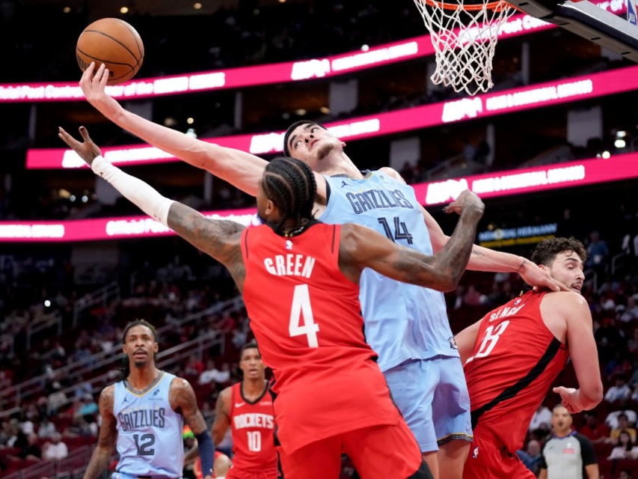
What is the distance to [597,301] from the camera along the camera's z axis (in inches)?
693

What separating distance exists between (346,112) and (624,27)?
871 inches

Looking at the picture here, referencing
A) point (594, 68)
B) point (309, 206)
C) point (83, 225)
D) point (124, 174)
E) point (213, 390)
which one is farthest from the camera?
point (83, 225)

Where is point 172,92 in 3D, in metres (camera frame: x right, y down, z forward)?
(-4.74, -4.75, 29.02)

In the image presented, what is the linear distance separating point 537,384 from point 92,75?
2.74m

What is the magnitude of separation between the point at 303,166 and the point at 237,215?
2308 centimetres

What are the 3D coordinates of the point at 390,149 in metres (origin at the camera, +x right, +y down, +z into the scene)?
(2.18, -2.77, 27.65)

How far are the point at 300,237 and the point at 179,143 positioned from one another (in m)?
1.19

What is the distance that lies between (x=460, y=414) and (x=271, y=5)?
29.5 meters

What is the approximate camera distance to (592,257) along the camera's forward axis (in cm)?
1937

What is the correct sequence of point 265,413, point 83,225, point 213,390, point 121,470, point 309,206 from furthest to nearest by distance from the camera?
point 83,225 → point 213,390 → point 265,413 → point 121,470 → point 309,206

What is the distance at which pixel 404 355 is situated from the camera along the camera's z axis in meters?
3.83

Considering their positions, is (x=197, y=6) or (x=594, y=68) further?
(x=197, y=6)

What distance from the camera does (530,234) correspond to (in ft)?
79.5

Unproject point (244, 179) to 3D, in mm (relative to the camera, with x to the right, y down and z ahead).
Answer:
(-351, -282, 4265)

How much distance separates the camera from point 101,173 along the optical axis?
13.2 feet

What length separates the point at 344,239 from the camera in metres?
3.26

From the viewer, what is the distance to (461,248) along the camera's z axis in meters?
3.27

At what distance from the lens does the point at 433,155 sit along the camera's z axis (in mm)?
27761

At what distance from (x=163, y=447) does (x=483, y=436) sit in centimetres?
289

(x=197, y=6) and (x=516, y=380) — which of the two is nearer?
(x=516, y=380)

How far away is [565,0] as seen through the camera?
5.35m
